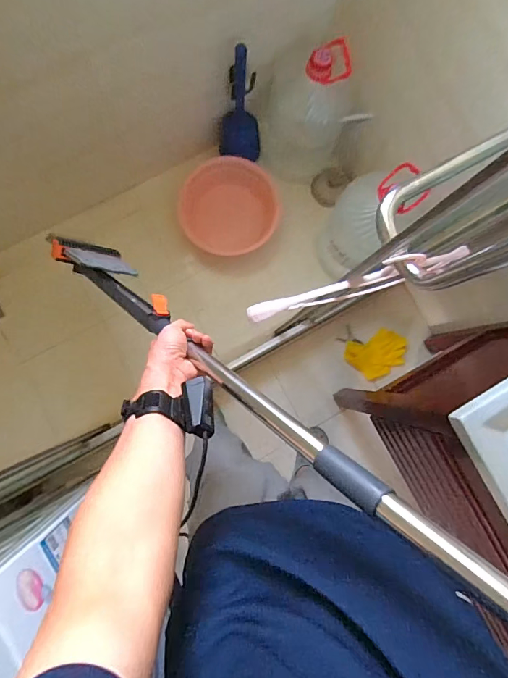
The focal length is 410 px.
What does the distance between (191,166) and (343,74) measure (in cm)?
55.5

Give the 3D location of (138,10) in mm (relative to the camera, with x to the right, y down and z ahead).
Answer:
(-300, -852, 1064)

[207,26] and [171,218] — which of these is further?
[171,218]

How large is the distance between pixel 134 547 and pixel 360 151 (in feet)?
4.65

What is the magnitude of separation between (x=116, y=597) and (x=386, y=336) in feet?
4.27

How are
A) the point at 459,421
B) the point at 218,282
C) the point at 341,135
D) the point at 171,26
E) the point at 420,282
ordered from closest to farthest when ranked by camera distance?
1. the point at 420,282
2. the point at 459,421
3. the point at 171,26
4. the point at 341,135
5. the point at 218,282

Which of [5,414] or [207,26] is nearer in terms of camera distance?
[207,26]

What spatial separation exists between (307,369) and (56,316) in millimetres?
939

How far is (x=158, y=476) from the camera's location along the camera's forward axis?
38.9 cm

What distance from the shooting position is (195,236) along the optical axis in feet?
4.88

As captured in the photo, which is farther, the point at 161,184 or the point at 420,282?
the point at 161,184

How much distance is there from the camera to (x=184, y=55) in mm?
1177

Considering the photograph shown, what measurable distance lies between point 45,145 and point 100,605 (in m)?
1.32

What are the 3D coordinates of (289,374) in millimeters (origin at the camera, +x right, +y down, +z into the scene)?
(134, 131, 1531)

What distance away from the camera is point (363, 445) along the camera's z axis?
147.0cm

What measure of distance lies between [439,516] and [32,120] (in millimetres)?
1508

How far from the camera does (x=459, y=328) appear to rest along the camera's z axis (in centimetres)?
134.8

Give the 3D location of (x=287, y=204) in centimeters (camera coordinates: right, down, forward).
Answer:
(12.4, -49.3, 150.4)

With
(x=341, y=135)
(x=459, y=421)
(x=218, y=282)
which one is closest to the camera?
(x=459, y=421)

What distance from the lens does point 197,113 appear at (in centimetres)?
129.9

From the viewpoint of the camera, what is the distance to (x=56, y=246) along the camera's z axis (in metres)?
0.96

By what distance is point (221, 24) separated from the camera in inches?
45.31

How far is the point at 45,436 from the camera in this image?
148.7cm
